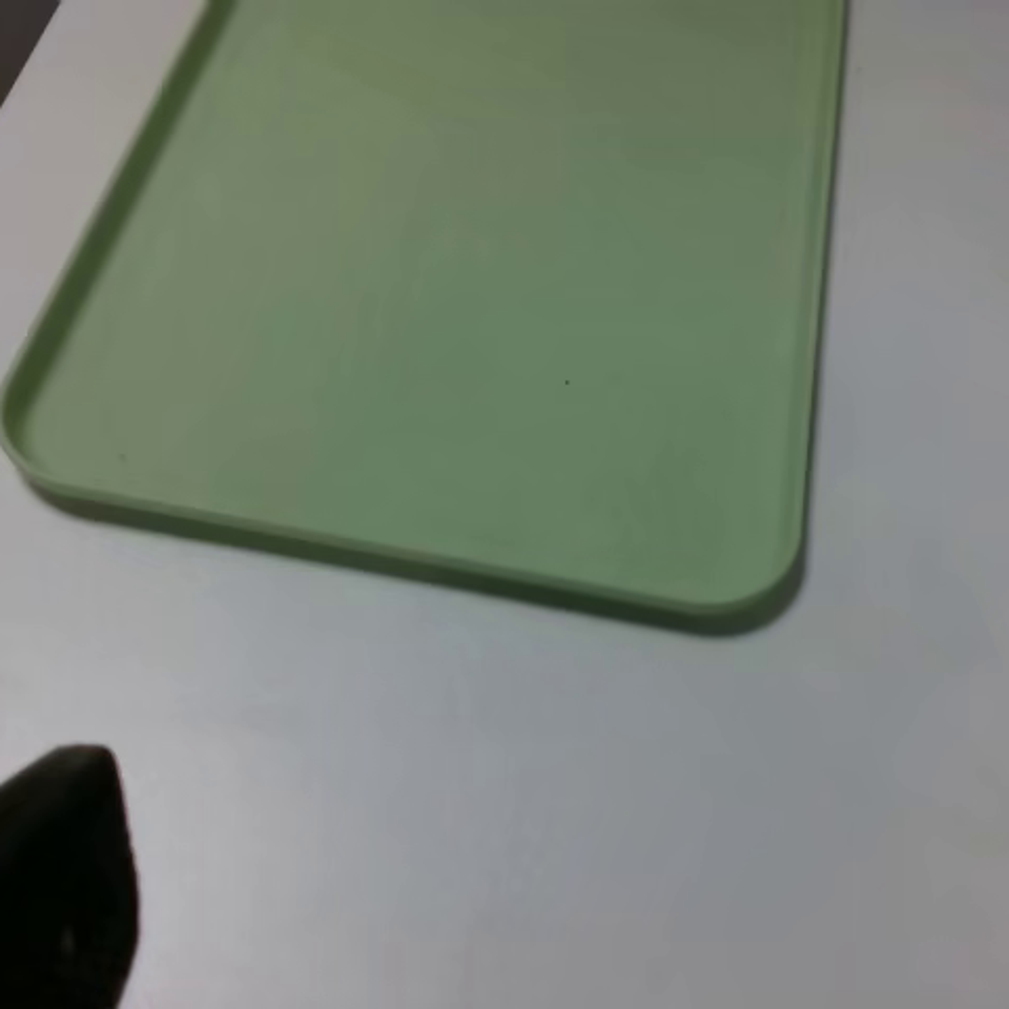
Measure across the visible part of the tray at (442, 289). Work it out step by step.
Actual span ≈ 26.2 cm
Opposite edges: (78, 249), (818, 313)
Span in the image = √((818 - 78)² + (313 - 249)²) = 743 px
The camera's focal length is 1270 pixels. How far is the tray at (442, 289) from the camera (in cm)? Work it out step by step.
Depth = focal length · actual span / span in the image = 1270 · 26.2 / 743 = 44.8 cm
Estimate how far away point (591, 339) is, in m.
0.451
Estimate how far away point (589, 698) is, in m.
0.377
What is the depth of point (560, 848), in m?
0.352
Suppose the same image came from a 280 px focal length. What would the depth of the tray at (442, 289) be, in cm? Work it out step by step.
Depth = focal length · actual span / span in the image = 280 · 26.2 / 743 = 9.9 cm
